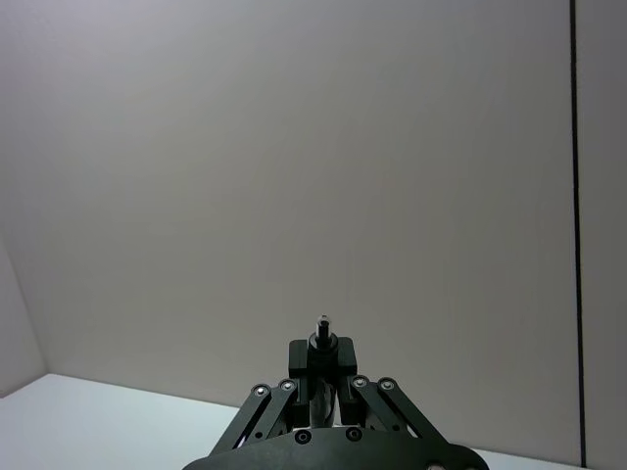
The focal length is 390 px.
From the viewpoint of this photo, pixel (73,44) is 53.0 cm away.
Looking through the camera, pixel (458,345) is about 43.8 cm away.
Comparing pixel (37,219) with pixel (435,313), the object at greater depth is pixel (37,219).
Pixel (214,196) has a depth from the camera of 51.7 cm.
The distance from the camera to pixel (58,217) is 65.1 cm.
